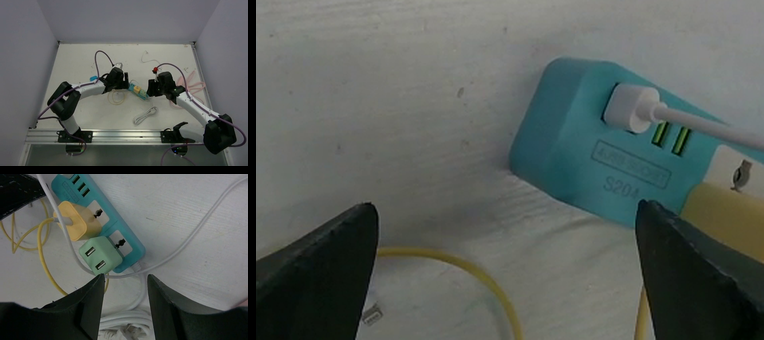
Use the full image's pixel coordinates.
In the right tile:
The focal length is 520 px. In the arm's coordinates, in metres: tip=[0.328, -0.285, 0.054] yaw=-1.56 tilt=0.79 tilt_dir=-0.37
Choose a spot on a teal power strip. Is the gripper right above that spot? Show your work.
Teal power strip: pixel (568, 147)
Going straight down, the gripper lands at: (471, 178)
Gap right in the image ≈ 0.025 m
Gap up in the image ≈ 0.015 m
Image right, in the arm's axes = (cos(yaw), sin(yaw)) = (cos(-1.56), sin(-1.56)) = (0.011, -1.000)
Image up, in the arm's axes = (-sin(yaw), cos(yaw)) = (1.000, 0.011)
Move = gap right × image right + gap up × image up = 0.025 × (0.011, -1.000) + 0.015 × (1.000, 0.011) = (0.015, -0.025) m
Target = tip + move = (0.328, -0.285) + (0.015, -0.025) = (0.343, -0.310) m
Distance to move = √(0.015² + (-0.025)²) = 0.029 m
Lined up (within 0.02 m)? 0.029 ≥ 0.02, so no
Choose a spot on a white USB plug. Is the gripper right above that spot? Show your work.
White USB plug: pixel (632, 107)
Going straight down, the gripper lands at: (471, 178)
Gap right in the image ≈ 0.038 m
Gap up in the image ≈ 0.029 m
Image right, in the arm's axes = (cos(yaw), sin(yaw)) = (cos(-1.56), sin(-1.56)) = (0.011, -1.000)
Image up, in the arm's axes = (-sin(yaw), cos(yaw)) = (1.000, 0.011)
Move = gap right × image right + gap up × image up = 0.038 × (0.011, -1.000) + 0.029 × (1.000, 0.011) = (0.029, -0.038) m
Target = tip + move = (0.328, -0.285) + (0.029, -0.038) = (0.357, -0.323) m
Distance to move = √(0.029² + (-0.038)²) = 0.048 m
Lined up (within 0.02 m)? 0.048 ≥ 0.02, so no
